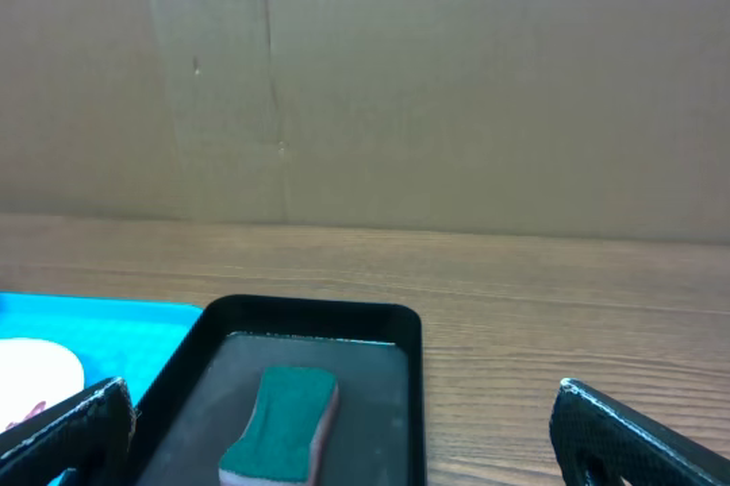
Tell me how much farther the gripper must advance to line up with the green sponge. Measure in inches. Round it. Use a full sentence. -> The forward offset of the green sponge from the gripper's fingertips along the tool axis is 4 in.
Please give the horizontal and the vertical move that line up the jaws with the green sponge. Measure in inches. Round it. Use a full sentence. -> The alignment correction needed for the green sponge in the gripper's frame is 2 in to the left and 6 in down.
